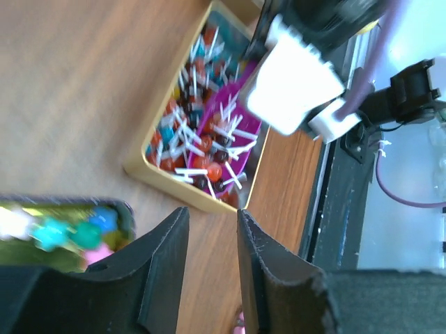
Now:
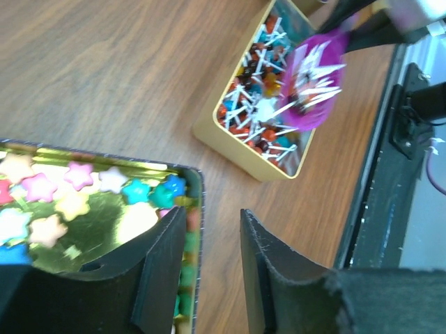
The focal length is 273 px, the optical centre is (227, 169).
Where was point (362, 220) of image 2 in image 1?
[319, 230]
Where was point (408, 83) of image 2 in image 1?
[357, 88]
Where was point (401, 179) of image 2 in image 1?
[353, 184]
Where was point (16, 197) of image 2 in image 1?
out of view
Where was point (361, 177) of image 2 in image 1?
[316, 185]
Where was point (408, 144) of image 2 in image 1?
[358, 148]
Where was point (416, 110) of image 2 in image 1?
[366, 114]
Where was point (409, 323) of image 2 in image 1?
on the gripper
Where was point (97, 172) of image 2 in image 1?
out of view
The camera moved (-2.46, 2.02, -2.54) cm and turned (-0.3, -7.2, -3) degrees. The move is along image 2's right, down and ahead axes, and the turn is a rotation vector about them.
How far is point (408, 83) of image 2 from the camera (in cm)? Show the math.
Same point in image 1: (357, 88)
Lens distortion: small
Corrected for the turn = (357, 88) rotated by (0.3, 7.2, 3) degrees = (407, 89)
Disparity in y = 89 - 83 = 6 px, too small to triangulate
Depth ≈ 52.2 cm
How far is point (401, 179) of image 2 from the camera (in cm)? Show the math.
Same point in image 1: (353, 184)
Lens distortion: small
Corrected for the turn = (353, 184) rotated by (0.3, 7.2, 3) degrees = (396, 192)
Disparity in y = 192 - 179 = 13 px
Pixels from centre = 192 - 169 = 23 px
Depth = (focal length * move down - pixels from centre * move ahead) / disparity = (273 * 2.02 - 23 * (-2.54)) / 13 = (551.46 - (-58.42)) / 13 = 609.88 / 13 = 46.9 cm
